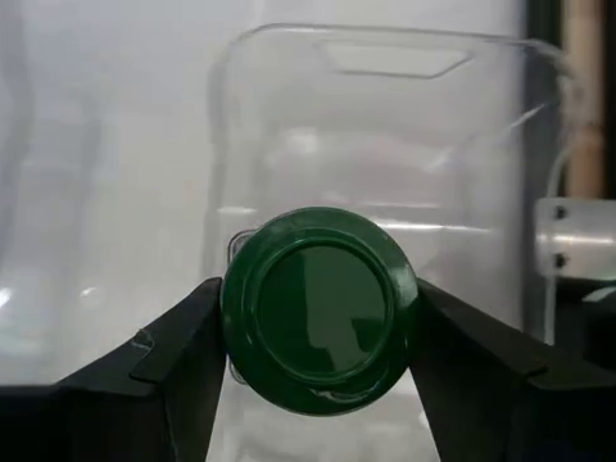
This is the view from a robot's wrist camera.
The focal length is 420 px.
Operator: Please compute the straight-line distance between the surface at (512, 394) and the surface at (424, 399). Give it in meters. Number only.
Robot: 0.030
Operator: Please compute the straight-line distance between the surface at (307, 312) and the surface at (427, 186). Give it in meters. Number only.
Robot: 0.234
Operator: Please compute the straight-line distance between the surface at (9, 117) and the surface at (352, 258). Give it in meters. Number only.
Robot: 0.325
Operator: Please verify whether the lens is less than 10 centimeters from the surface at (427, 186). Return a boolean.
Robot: False
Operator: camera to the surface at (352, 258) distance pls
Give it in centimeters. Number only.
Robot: 9.2
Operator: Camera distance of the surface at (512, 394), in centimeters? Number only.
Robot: 6.4
